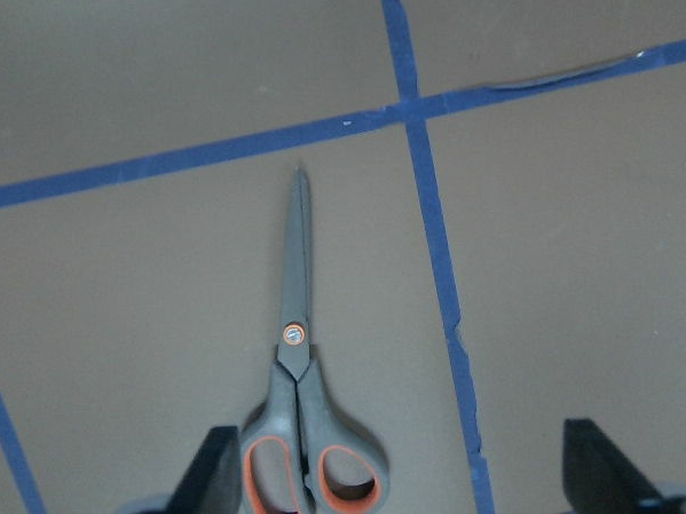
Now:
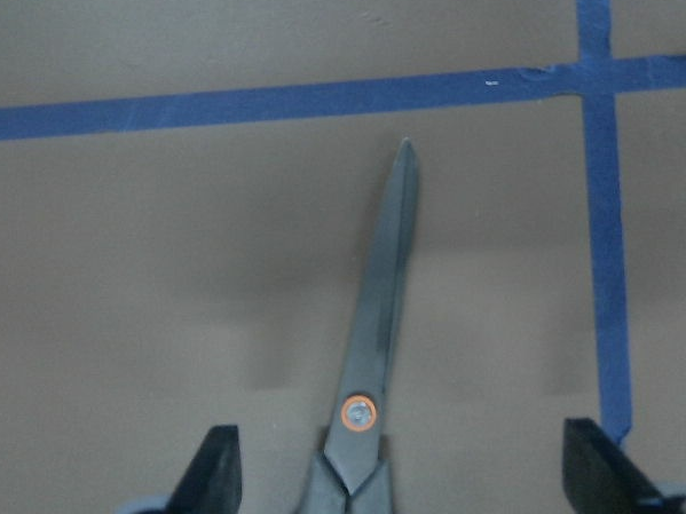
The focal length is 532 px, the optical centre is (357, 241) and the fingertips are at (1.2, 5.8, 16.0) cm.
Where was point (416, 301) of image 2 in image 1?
[320, 264]
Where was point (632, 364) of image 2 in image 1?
[457, 282]
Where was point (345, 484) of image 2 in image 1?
[293, 375]
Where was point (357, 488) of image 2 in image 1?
[300, 376]
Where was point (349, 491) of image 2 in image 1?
[296, 379]
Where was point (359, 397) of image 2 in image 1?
[292, 325]
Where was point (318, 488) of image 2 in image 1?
[277, 380]
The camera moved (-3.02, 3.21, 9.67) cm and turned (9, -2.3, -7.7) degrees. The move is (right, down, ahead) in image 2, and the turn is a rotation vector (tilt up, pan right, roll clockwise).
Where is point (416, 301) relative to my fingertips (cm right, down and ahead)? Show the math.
In image 1: (320, 264)
Lens distortion: small
Corrected for the turn = (320, 264) rotated by (-9, 2.3, 7.7) degrees = (332, 345)
Shift in x = 332 - 416 = -84 px
Pixels from centre = 332 - 357 = -25 px
Depth = (focal length · move right - pixels from centre · move ahead) / shift = (532 · (-3.02) - (-25) · 9.67) / (-84) = (-1606.64 - (-241.75)) / (-84) = -1364.89 / (-84) = 16.2 cm
Right of the camera = (x - centre x) · depth / focal length = (416 - 357) · 16.2 / 532 = 1.8 cm
Down from the camera = (y - centre y) · depth / focal length = (301 - 241) · 16.2 / 532 = 1.8 cm
From the fingertips = (right, down, depth) - fingertips = (1.8, 1.8, 16.2) - (1.2, 5.8, 16.0) = (0.6, -4.0, 0.2) cm
Is that point where the fingertips would close? no
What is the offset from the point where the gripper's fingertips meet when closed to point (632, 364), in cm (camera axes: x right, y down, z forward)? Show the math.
In image 1: (457, 282)
Lens distortion: small
Corrected for the turn = (457, 282) rotated by (-9, 2.3, 7.7) degrees = (470, 383)
Shift in x = 470 - 632 = -162 px
Pixels from centre = 470 - 357 = 113 px
Depth = (focal length · move right - pixels from centre · move ahead) / shift = (532 · (-3.02) - 113 · 9.67) / (-162) = (-1606.64 - 1092.71) / (-162) = -2699.35 / (-162) = 16.7 cm
Right of the camera = (x - centre x) · depth / focal length = (632 - 357) · 16.7 / 532 = 8.6 cm
Down from the camera = (y - centre y) · depth / focal length = (364 - 241) · 16.7 / 532 = 3.9 cm
From the fingertips = (right, down, depth) - fingertips = (8.6, 3.9, 16.7) - (1.2, 5.8, 16.0) = (7.4, -1.9, 0.7) cm
Is that point where the fingertips would close? no
